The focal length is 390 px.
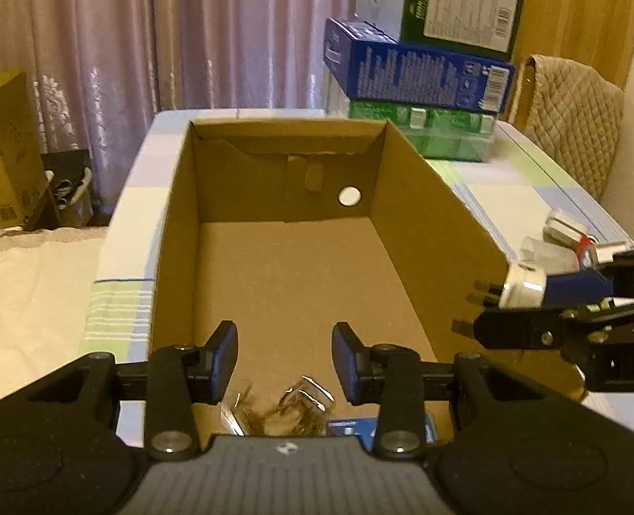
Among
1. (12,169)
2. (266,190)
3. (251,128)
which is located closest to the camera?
(251,128)

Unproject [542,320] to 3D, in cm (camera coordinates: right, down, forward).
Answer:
(9.1, 2.6, 13.7)

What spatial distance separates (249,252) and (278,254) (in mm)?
31

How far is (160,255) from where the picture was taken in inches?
8.18

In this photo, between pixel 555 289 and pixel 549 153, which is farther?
pixel 549 153

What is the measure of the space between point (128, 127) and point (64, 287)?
1016 mm

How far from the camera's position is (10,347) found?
0.547 m

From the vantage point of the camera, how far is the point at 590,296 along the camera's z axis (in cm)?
16.6

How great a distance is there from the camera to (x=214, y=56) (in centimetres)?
132.0

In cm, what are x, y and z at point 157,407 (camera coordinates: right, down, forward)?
(-3.1, 3.1, 6.9)

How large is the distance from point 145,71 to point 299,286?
1.342 metres

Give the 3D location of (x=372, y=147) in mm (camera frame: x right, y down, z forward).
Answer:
(61, -118, 410)

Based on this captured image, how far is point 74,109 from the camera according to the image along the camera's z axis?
4.344ft

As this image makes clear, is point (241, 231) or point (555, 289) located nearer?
point (555, 289)

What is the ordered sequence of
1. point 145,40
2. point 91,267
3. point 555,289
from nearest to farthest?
1. point 555,289
2. point 91,267
3. point 145,40

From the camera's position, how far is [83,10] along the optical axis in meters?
1.057

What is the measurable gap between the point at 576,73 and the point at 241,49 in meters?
1.178

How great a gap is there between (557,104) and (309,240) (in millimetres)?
753

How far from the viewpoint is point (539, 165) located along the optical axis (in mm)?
677

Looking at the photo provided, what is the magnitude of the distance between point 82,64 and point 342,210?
139.9 centimetres

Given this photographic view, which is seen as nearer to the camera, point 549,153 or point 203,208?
point 203,208

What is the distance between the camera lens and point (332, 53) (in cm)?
59.4

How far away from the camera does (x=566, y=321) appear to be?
12.2cm
